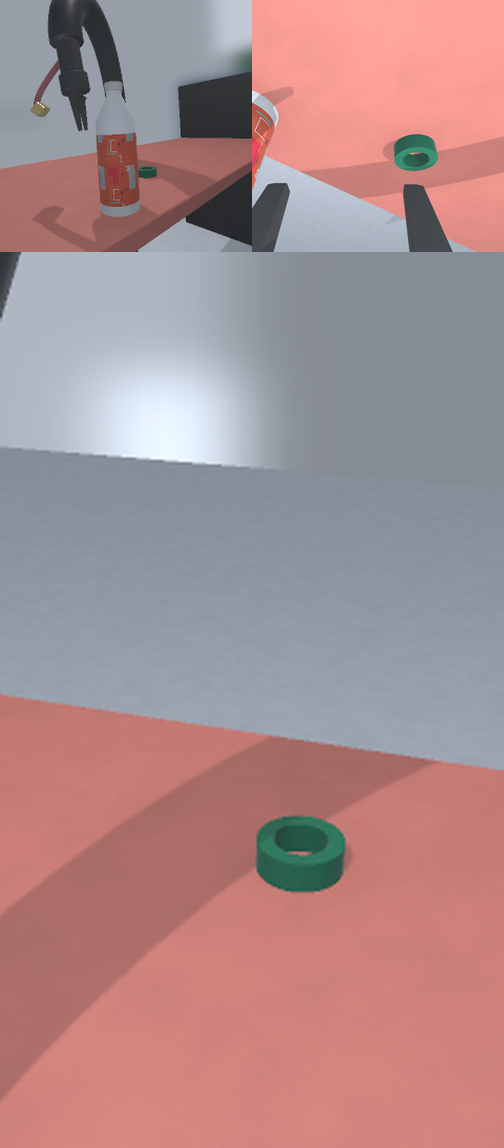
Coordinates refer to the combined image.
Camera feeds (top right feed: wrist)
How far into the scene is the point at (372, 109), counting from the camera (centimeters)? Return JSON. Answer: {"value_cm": 24.5}
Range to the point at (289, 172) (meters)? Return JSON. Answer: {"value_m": 1.694}
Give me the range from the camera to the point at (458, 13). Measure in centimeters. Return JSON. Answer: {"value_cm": 17.3}
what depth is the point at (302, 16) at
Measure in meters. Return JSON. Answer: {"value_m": 0.171}
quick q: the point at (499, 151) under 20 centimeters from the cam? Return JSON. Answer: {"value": false}
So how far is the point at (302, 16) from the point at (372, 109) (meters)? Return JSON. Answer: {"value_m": 0.111}
